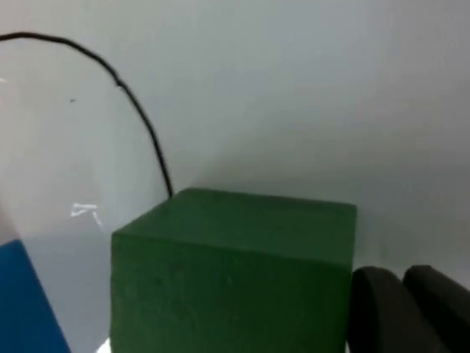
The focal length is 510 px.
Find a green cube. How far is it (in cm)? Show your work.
Position in the image: (219, 272)
Endpoints: (112, 271), (351, 271)
Apparent span = 351 − 112 = 239 px
Actual span ≈ 5.0 cm
Depth = focal length × actual span / apparent span = 510 × 5.0 / 239 = 10.7 cm
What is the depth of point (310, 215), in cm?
13.1
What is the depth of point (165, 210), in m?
0.13
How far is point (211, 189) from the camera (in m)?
0.16
